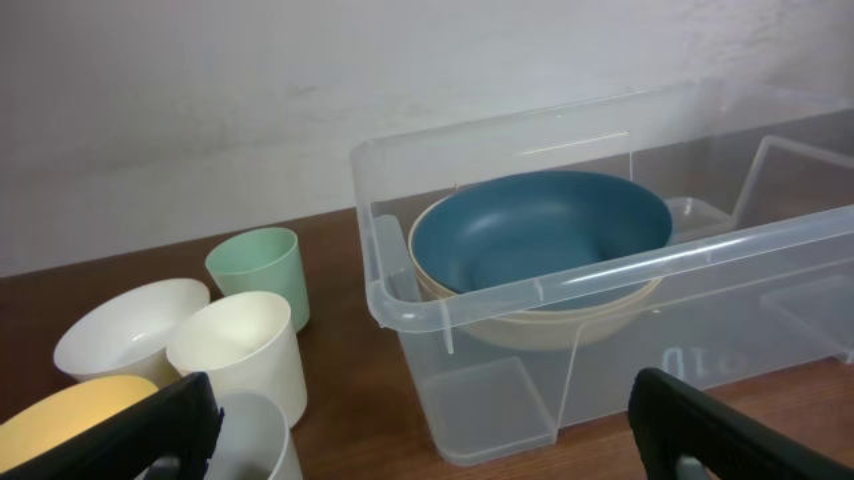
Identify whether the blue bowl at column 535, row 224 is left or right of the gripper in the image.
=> right
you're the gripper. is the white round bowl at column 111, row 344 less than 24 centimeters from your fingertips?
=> nope
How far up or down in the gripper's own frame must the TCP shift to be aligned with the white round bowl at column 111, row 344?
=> 7.4 inches down
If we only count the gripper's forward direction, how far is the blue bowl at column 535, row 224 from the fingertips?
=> 12.8 inches
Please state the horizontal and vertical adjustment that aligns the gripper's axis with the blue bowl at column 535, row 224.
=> 4.2 inches right, 4.0 inches down
